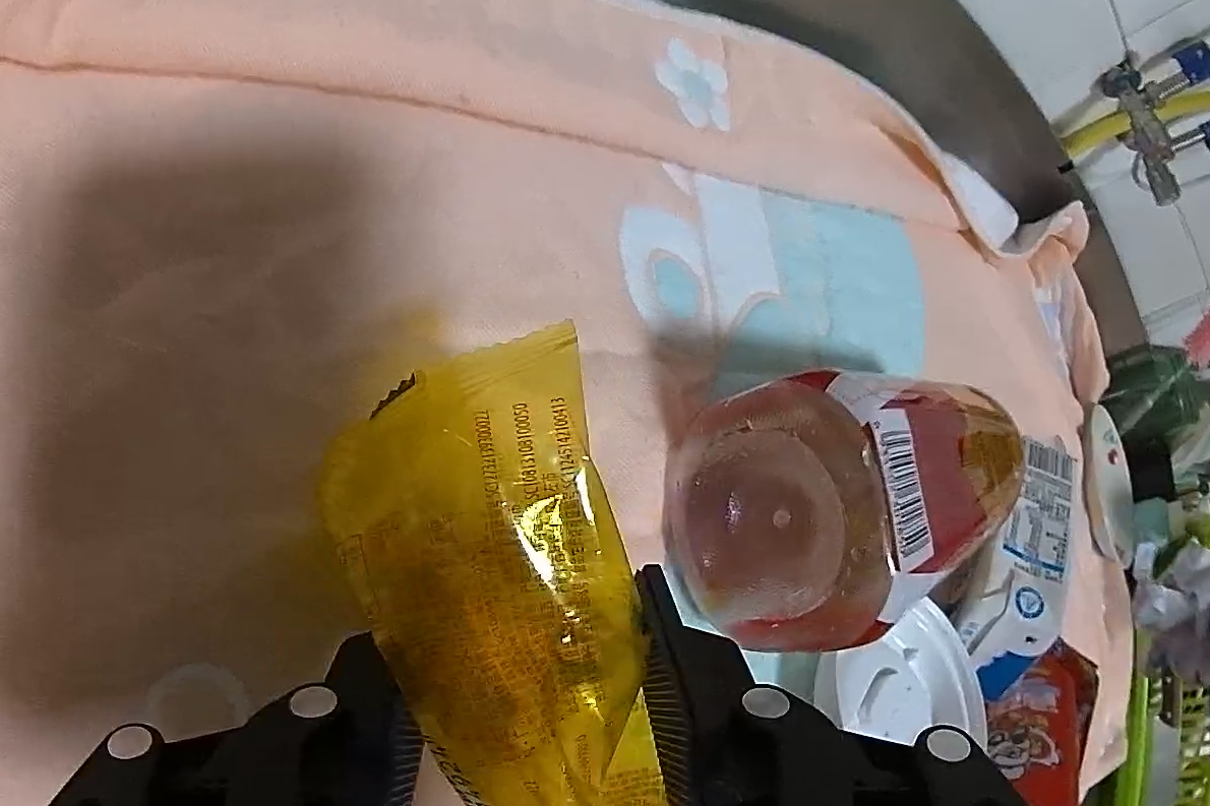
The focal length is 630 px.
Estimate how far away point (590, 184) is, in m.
0.187
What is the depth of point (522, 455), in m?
0.097
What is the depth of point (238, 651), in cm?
10.6
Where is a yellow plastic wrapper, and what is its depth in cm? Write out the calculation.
Location: (464, 507)
Edges: (383, 651), (635, 591)
Size in the image = sqrt((635 - 383)**2 + (651 - 591)**2) = 259 px
Real size ~ 4.2 cm
Distance from the camera = focal length * real size / size in the image = 630 * 4.2 / 259 = 10.2 cm
